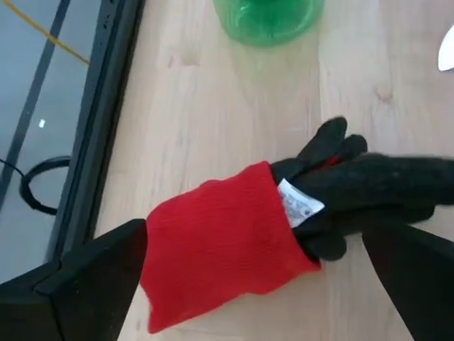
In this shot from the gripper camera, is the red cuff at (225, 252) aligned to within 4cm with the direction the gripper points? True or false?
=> true
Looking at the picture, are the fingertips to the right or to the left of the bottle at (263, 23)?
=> left
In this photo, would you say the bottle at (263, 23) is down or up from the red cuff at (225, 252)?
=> up
